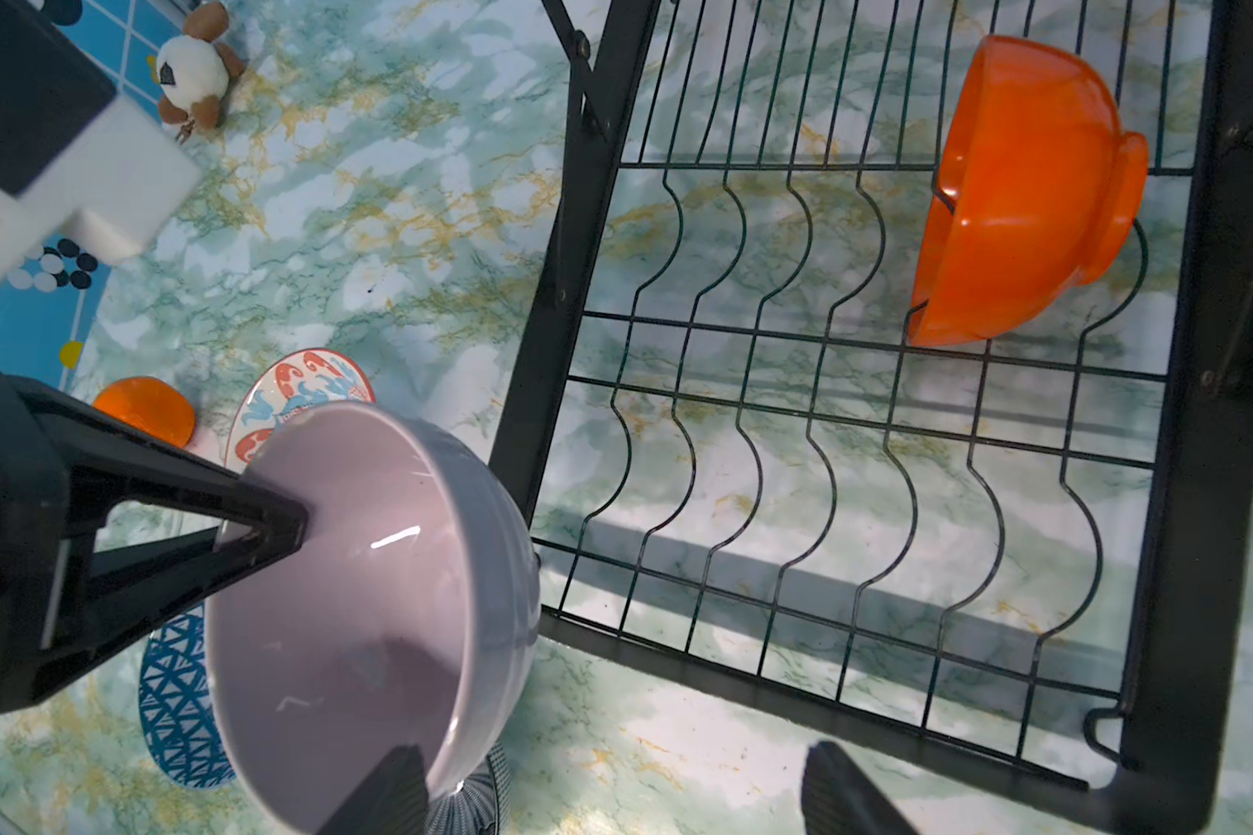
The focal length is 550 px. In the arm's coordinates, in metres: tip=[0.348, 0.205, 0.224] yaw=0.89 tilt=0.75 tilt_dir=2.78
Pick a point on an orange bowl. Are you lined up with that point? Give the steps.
Orange bowl: pixel (1018, 198)
Spot straight below the gripper: (707, 670)
Gap right in the image ≈ 0.119 m
Gap up in the image ≈ 0.154 m
Image right, in the arm's axes = (cos(yaw), sin(yaw)) = (cos(0.89), sin(0.89)) = (0.629, 0.777)
Image up, in the arm's axes = (-sin(yaw), cos(yaw)) = (-0.777, 0.629)
Move = gap right × image right + gap up × image up = 0.119 × (0.629, 0.777) + 0.154 × (-0.777, 0.629) = (-0.045, 0.189) m
Target = tip + move = (0.348, 0.205) + (-0.045, 0.189) = (0.303, 0.394) m
Distance to move = √((-0.045)² + 0.189²) = 0.194 m
Lined up (within 0.02 m)? 0.194 ≥ 0.02, so no
